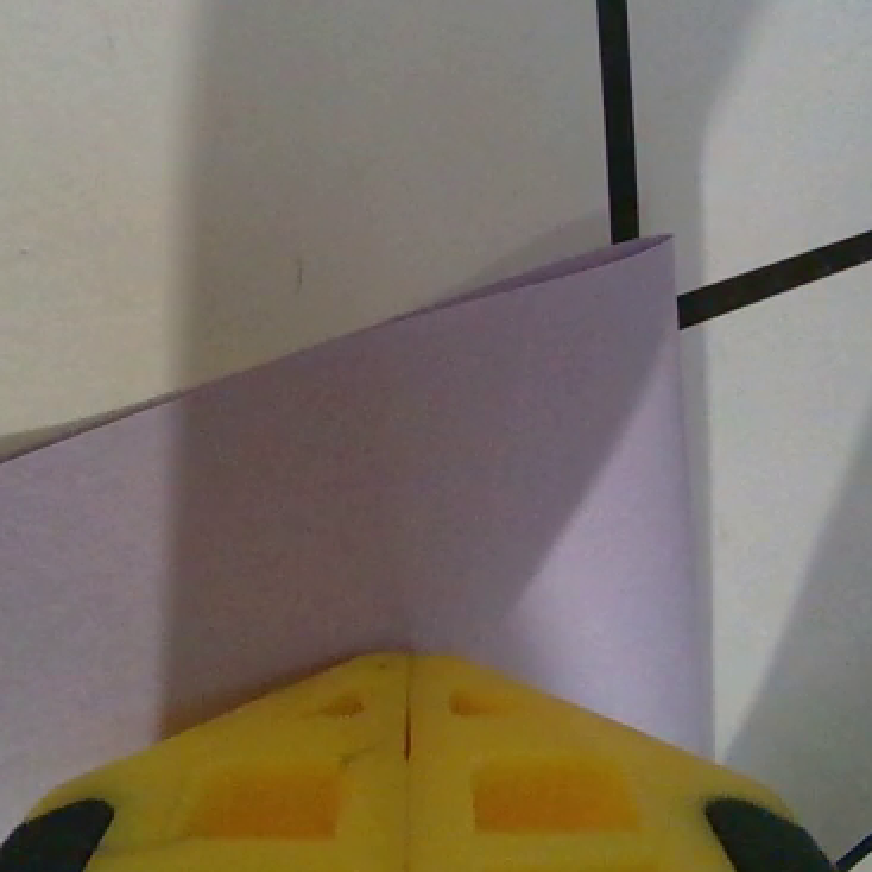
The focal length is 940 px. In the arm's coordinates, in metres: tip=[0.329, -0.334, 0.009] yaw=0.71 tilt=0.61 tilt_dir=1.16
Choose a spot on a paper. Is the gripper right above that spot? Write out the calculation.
Paper: at (455, 481)
Going straight down, the gripper lands at: (397, 697)
Gap right in the picture ≈ 0.006 m
Gap up in the picture ≈ 0.022 m
Picture right, in the arm's axes = (cos(yaw), sin(yaw)) = (cos(0.71), sin(0.71)) = (0.758, 0.652)
Picture up, in the arm's axes = (-sin(yaw), cos(yaw)) = (-0.652, 0.758)
Move = gap right × picture right + gap up × picture up = 0.006 × (0.758, 0.652) + 0.022 × (-0.652, 0.758) = (-0.010, 0.021) m
Target = tip + move = (0.329, -0.334) + (-0.010, 0.021) = (0.319, -0.313) m
Length of the move = √((-0.010)² + 0.021²) = 0.023 m
Lined up (within 0.02 m)? 0.023 ≥ 0.02, so no
